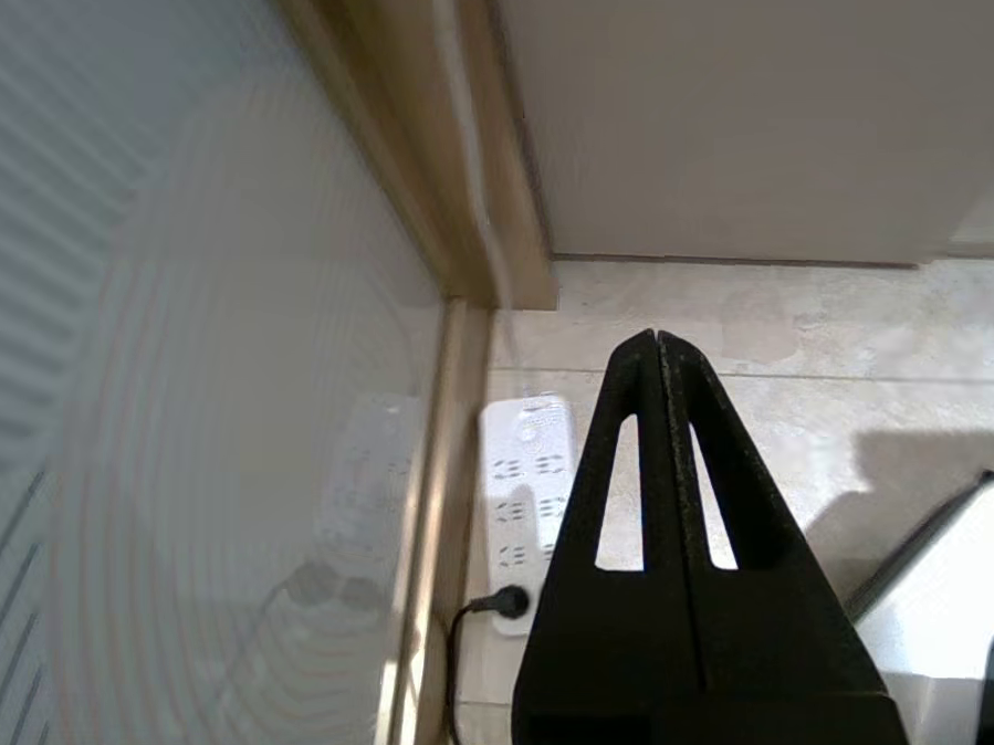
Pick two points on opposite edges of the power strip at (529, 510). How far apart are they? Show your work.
Real span ≈ 19.4 cm
Opposite edges: (529, 398), (529, 593)
Span in the image = 593 − 398 = 195 px
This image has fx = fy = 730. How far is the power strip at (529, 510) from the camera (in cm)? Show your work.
Depth = focal length × real span / span in the image = 730 × 19.4 / 195 = 72.6 cm
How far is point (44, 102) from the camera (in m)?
0.231
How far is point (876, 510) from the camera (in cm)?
71.6
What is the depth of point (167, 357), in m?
0.296
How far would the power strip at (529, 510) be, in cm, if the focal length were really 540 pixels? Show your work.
Depth = focal length × real span / span in the image = 540 × 19.4 / 195 = 53.7 cm
